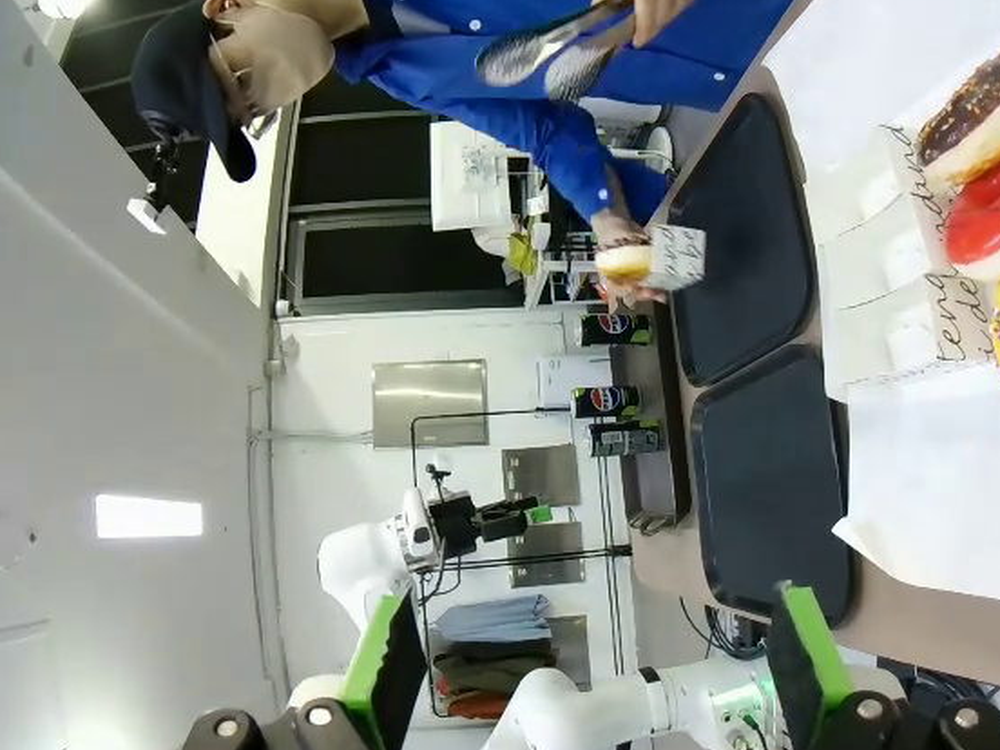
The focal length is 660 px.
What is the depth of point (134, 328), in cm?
230.8
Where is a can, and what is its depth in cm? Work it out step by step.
Location: (620, 401)
Endpoints: (571, 402), (640, 402)
Apparent size = 640 - 571 = 69 px
True size ≈ 11.6 cm
Distance from the camera = focal length × true size / apparent size = 660 × 11.6 / 69 = 111.0 cm
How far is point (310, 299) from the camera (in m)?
3.684
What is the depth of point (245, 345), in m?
3.287
